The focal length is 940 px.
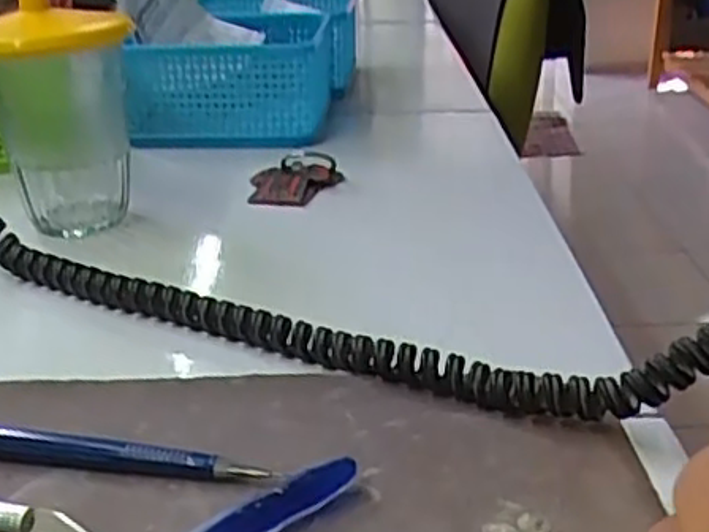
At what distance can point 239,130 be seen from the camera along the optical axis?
0.594m

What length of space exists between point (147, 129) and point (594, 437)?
390 mm

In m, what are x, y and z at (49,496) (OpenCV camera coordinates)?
(-0.088, 0.067, 0.269)

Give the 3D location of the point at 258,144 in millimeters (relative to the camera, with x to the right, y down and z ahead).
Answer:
(-60, -76, 590)

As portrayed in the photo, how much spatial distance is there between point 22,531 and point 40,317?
17.3 centimetres

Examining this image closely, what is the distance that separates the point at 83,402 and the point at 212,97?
308mm

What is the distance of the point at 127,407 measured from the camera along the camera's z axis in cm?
31.2

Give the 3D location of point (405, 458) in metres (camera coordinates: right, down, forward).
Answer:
(0.016, 0.059, 0.283)

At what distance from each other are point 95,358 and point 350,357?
0.423 feet

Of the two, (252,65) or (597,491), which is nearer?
(597,491)

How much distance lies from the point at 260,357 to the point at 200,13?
392 millimetres

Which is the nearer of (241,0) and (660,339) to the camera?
(241,0)

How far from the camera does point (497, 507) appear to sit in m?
0.261

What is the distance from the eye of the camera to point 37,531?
0.826ft

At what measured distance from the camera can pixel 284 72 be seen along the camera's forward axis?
57.4 cm

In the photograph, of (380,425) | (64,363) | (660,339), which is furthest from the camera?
(660,339)

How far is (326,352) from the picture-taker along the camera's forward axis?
0.337m

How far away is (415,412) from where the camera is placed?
30.8 cm

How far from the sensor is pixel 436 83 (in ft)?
2.632

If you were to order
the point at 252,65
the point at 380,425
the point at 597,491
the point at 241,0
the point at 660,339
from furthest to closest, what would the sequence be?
the point at 660,339
the point at 241,0
the point at 252,65
the point at 380,425
the point at 597,491

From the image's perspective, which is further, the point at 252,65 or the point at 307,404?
the point at 252,65

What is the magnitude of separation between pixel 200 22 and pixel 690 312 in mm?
1831

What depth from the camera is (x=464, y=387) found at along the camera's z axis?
309 millimetres
